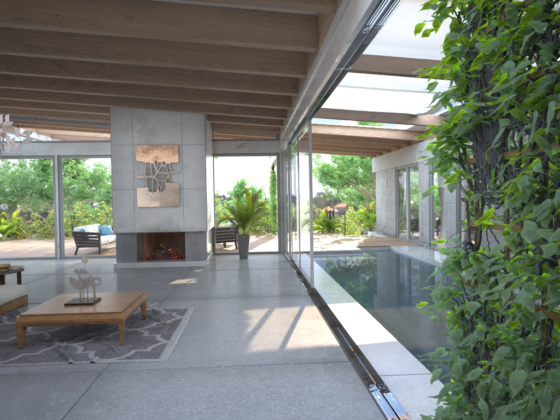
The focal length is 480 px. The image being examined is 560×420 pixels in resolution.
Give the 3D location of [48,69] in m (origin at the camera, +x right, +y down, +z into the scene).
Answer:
(-3.61, -2.20, 7.56)

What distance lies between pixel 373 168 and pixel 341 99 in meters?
10.2

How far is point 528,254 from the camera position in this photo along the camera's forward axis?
136cm

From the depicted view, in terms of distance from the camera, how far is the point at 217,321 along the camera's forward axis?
5.79m

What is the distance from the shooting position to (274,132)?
1236 cm

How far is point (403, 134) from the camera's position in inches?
567

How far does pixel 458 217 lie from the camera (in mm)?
12015

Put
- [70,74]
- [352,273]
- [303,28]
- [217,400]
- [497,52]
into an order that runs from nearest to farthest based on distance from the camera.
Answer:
[497,52] → [217,400] → [303,28] → [70,74] → [352,273]

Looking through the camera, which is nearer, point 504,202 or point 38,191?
point 504,202

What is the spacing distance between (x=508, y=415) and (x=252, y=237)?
11.6 metres

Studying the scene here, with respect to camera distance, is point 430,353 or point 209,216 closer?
point 430,353

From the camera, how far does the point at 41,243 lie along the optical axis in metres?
12.6

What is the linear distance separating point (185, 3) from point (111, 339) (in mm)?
3720

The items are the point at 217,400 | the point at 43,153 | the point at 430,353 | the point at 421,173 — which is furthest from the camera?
the point at 421,173

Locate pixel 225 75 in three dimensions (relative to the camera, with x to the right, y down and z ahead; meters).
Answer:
(-0.87, -2.14, 7.73)

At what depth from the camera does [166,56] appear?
6512 mm

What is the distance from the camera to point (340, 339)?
4.96 m

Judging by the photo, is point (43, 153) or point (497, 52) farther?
point (43, 153)

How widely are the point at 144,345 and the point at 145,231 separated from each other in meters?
6.05

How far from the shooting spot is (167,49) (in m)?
6.51

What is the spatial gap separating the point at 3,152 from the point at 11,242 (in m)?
2.33

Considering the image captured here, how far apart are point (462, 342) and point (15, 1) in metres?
5.68

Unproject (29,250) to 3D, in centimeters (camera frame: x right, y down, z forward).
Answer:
(-650, 104, 1258)
